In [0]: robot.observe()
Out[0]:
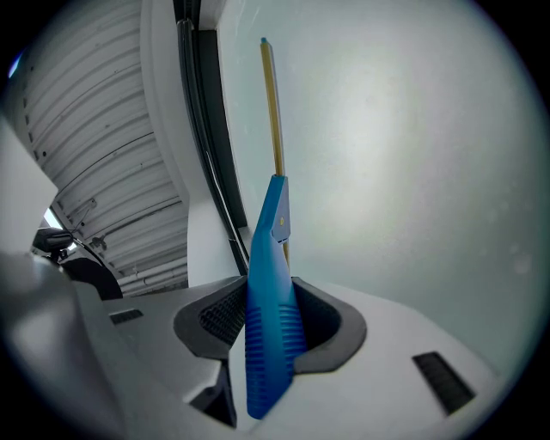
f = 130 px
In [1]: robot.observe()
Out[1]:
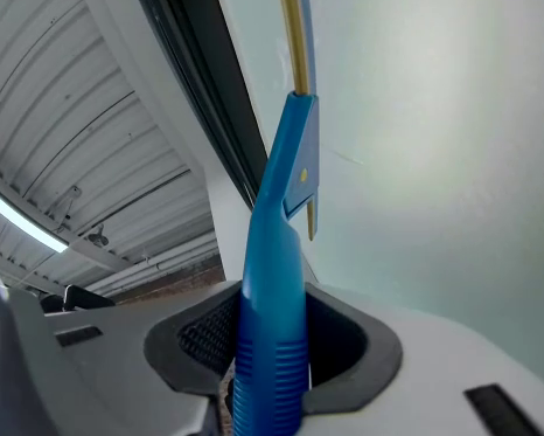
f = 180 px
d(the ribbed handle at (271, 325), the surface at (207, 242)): 186 cm
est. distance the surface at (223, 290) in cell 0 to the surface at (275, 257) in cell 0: 4 cm
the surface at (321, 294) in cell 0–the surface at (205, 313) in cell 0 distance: 6 cm
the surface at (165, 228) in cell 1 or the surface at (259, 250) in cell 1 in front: the surface at (259, 250) in cell 1
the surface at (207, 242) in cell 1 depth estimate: 180 cm
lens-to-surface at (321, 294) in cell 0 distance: 7 cm
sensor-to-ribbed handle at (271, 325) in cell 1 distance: 8 cm
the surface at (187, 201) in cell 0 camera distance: 120 cm
